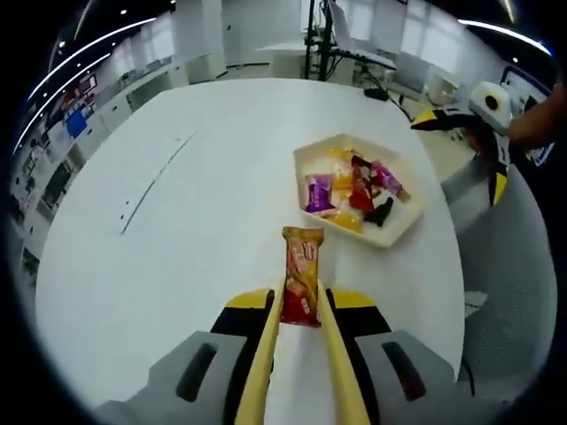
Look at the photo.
If you stretched a string from the round white table at (177, 230) straight to the cream hexagonal tray at (305, 162), how long would it be? In inches, please. Just the number.
9.0
Give the depth of the round white table at (177, 230) relative to the camera. In inches, please. Just the number.
9.3
Length of the straight line joining the point at (352, 147) and the point at (392, 210)? In inches, please. Just the number.
5.7
How far back from the lens is the point at (453, 152)? In inches, please. Just the number.
68.3
Looking at this photo, what's the depth of the cream hexagonal tray at (305, 162)? In inches, please. Just the number.
11.9
Looking at this photo, what's the depth of the point at (392, 210)? In inches, please. Just the number.
9.8
From the camera's point of view, is the point at (364, 112) more than 8 inches away?
Yes
